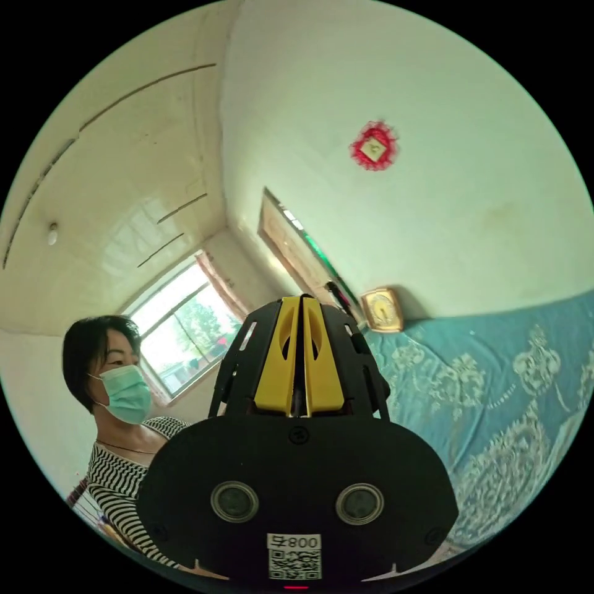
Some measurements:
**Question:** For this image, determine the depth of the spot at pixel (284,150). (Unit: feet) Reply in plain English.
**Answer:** The camera is 3.7 feet from the spot at pixel (284,150).

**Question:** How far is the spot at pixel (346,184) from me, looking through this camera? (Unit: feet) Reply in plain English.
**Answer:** Close to 3.3 feet.

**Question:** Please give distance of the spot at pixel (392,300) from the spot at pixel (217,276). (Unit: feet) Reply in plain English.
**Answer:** It comes to 9.5 feet.

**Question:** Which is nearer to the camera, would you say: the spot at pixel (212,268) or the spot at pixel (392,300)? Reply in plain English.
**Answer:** Looks like the spot at pixel (392,300).

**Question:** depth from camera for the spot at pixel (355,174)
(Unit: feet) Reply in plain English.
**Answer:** Approximately 3.0 feet.

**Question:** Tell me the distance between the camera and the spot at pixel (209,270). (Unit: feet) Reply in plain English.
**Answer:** It's roughly 9.8 feet from the lens.

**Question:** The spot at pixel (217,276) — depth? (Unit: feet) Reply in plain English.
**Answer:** I'd say 9.9 feet.

